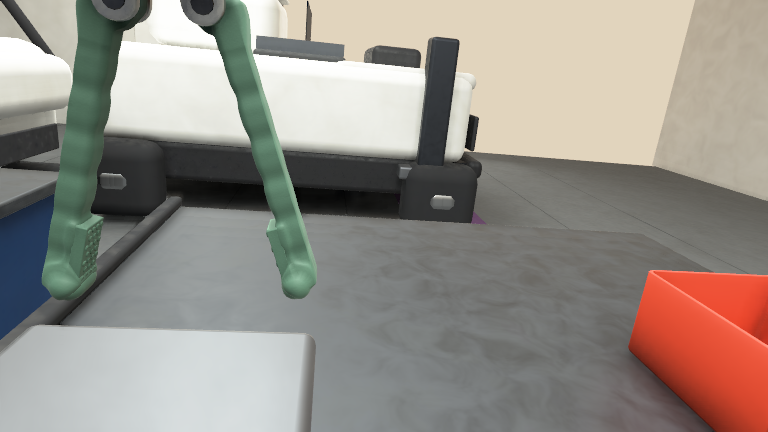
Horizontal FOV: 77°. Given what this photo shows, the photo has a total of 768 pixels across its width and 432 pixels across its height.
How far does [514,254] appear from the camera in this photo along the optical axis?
1.000 m

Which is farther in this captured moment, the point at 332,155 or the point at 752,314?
the point at 332,155

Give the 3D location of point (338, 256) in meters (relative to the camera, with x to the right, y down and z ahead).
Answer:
(-0.085, 0.076, 0.896)

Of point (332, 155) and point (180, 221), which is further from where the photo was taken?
point (332, 155)

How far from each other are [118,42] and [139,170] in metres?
3.610

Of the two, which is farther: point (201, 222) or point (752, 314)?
point (201, 222)

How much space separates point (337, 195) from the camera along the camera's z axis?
497.3cm

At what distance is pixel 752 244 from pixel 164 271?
5.595 m

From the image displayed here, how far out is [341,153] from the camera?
376.9 centimetres

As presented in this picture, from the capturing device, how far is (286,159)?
3734mm

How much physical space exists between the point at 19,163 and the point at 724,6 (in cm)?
988.9

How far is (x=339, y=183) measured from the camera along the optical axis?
383.9 centimetres

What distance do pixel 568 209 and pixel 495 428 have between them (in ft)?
17.206

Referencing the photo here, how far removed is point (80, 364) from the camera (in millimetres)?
324

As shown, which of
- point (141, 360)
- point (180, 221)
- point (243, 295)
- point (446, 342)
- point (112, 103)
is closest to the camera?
point (141, 360)

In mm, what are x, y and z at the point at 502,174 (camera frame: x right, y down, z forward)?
(1727, -605, 7005)

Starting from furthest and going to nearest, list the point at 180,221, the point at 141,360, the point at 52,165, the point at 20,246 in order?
1. the point at 52,165
2. the point at 20,246
3. the point at 180,221
4. the point at 141,360

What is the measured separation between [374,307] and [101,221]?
0.511 meters

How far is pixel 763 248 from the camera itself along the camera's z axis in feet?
15.137

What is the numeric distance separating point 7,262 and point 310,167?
102.41 inches

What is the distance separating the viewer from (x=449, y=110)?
3637mm

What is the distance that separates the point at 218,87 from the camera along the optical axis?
3475 mm

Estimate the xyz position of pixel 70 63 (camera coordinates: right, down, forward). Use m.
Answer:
(-4.767, -2.319, 7.307)
